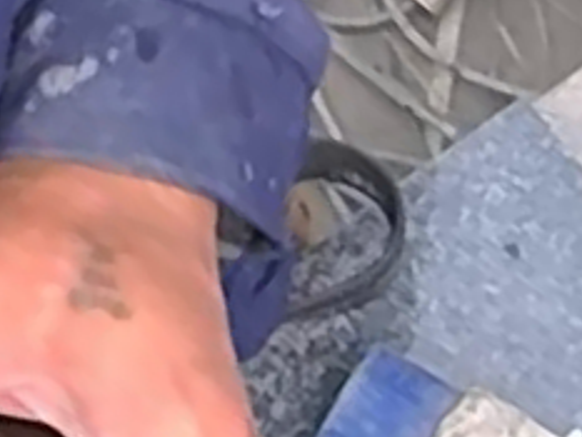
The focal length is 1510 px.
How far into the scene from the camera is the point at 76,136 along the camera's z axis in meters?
0.312

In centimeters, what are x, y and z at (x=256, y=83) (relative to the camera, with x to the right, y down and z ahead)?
(-0.8, -3.0, 34.4)

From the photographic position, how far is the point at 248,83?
1.117 feet

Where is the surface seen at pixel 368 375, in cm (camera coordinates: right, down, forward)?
(2.4, 4.8, 46.9)

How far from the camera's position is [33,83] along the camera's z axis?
1.039 feet

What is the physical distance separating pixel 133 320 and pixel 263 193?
7.4cm

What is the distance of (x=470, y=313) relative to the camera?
1.694 ft

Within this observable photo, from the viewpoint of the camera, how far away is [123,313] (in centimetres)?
28.2

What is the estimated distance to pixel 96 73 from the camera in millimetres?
316

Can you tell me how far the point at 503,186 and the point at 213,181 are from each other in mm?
220

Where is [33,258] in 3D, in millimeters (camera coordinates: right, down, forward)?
(-46, 7, 285)

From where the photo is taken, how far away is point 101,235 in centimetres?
29.4

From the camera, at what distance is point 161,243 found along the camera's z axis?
0.992ft

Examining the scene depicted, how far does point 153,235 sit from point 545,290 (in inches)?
9.52

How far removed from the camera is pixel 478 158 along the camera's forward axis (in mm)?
531
